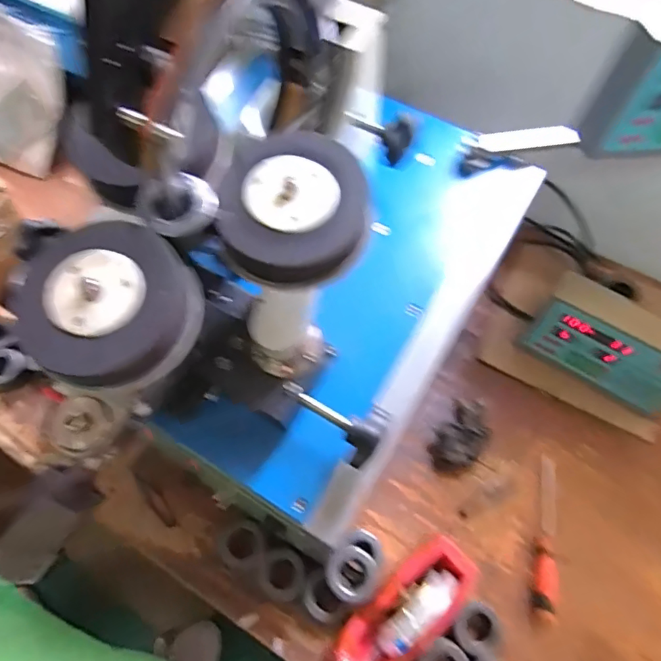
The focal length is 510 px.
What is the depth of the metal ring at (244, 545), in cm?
67.4
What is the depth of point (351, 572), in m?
0.622
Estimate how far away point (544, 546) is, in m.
0.669
